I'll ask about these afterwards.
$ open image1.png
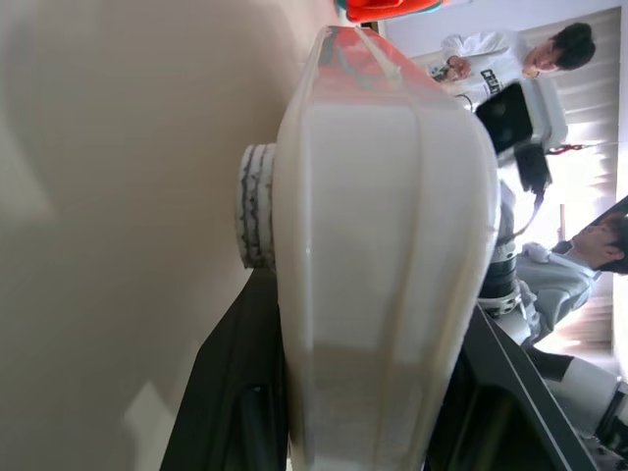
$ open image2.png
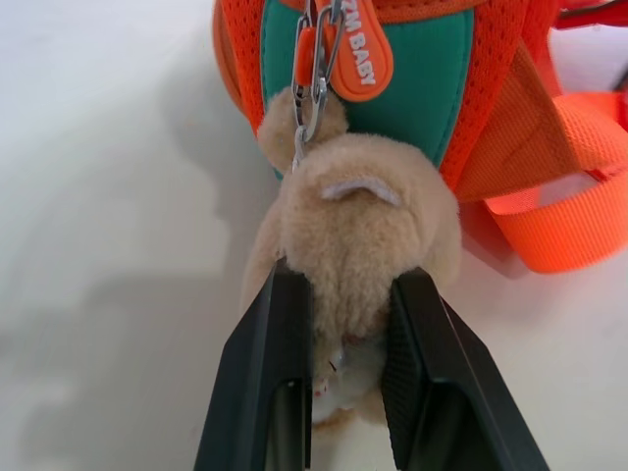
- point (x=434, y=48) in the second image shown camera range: 9 centimetres.
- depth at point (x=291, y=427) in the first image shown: 7 centimetres.
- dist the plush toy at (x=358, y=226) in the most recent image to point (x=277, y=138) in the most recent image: 4 centimetres.
